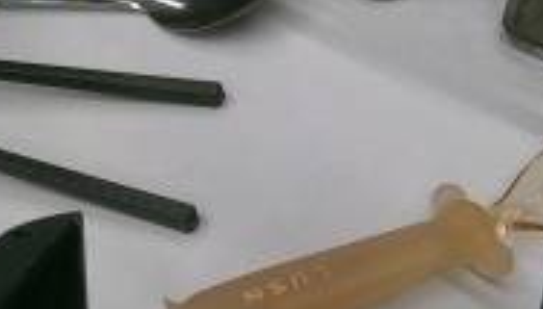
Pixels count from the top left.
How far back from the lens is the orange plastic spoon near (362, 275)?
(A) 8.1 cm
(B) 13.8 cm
(B)
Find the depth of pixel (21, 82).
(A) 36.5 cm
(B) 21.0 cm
(B)
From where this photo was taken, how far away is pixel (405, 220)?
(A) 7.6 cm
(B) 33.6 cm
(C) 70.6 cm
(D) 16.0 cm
(D)
